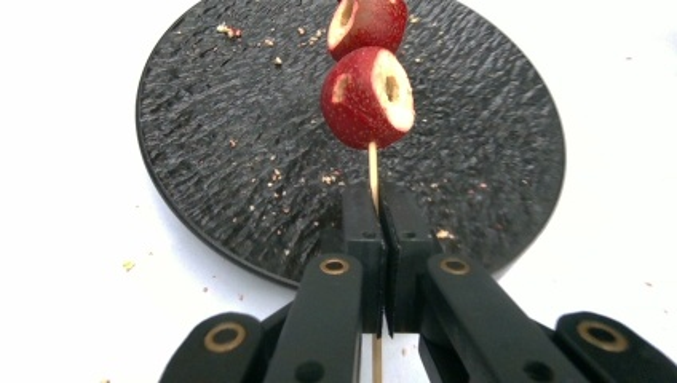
distant one of the spot at (217, 201), the spot at (109, 39): the spot at (109, 39)
the black plate @ (198, 160)–the spot at (286, 61) distance: 8.0 centimeters
measured depth of the black plate @ (198, 160): 14.6 centimeters
Distance (the spot at (577, 91), the spot at (567, 120)): 3.1 centimeters
the spot at (286, 61) camera depth: 19.1 centimeters
camera depth of the spot at (18, 201): 14.6 centimeters
